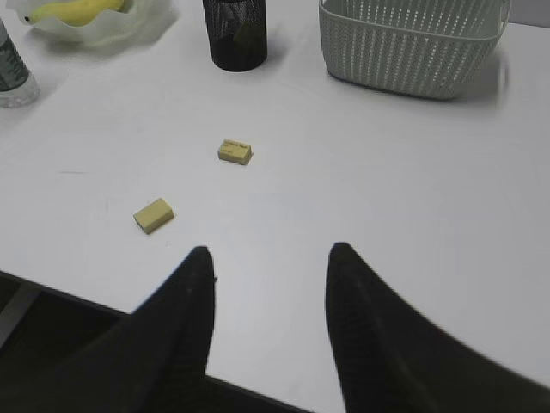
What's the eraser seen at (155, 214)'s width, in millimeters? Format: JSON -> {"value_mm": 22}
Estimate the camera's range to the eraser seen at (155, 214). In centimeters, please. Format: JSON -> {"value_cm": 39.5}
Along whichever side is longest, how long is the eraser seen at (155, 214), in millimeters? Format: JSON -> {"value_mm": 32}
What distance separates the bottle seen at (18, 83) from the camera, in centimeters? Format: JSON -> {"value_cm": 48.8}
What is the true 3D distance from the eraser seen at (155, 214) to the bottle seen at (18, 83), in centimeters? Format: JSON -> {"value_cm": 25.1}
